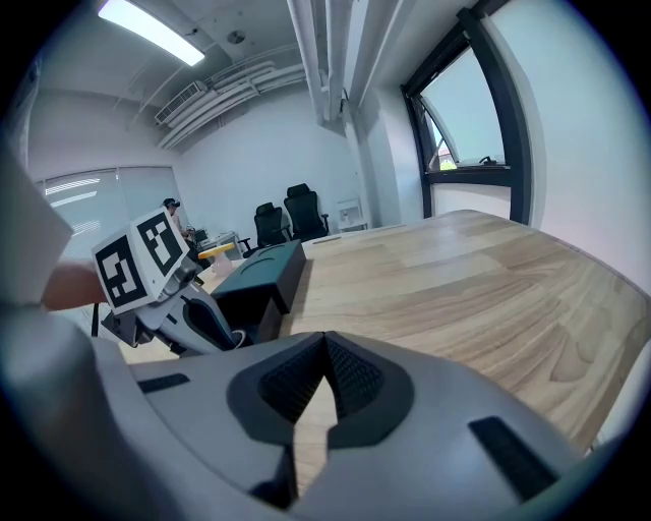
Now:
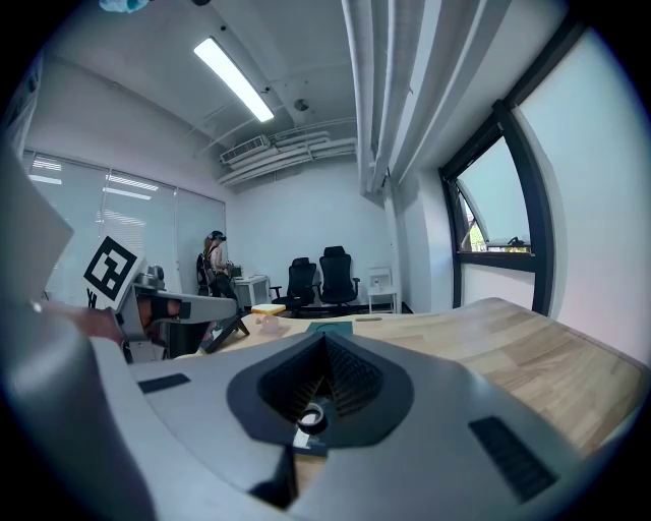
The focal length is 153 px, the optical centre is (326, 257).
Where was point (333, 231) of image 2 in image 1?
[294, 168]
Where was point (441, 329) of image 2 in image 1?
[407, 236]
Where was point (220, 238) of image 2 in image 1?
[173, 205]
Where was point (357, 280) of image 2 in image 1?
[326, 216]
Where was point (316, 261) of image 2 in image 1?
[281, 204]
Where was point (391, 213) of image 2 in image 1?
[353, 139]
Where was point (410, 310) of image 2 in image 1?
hidden
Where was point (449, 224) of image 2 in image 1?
[415, 144]
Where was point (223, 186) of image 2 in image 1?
[165, 150]
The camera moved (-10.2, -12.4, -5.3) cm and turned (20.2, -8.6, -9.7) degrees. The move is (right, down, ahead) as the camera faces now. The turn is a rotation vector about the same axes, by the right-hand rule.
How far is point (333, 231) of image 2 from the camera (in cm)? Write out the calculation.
In image 1: (294, 168)
Lens distortion: too large to triangulate
Depth: about 261.2 cm
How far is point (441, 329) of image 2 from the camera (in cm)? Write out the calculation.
In image 1: (407, 236)
Lens distortion: too large to triangulate
Depth: about 45.0 cm
